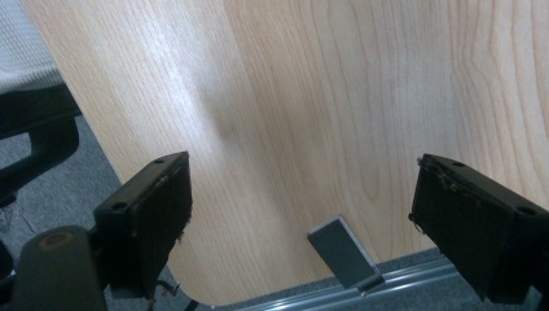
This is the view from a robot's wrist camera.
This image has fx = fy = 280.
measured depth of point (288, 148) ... 140 millimeters
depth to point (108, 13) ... 118 millimeters
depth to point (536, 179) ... 152 millimeters
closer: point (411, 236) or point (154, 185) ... Point (154, 185)
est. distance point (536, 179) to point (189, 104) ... 187 millimeters
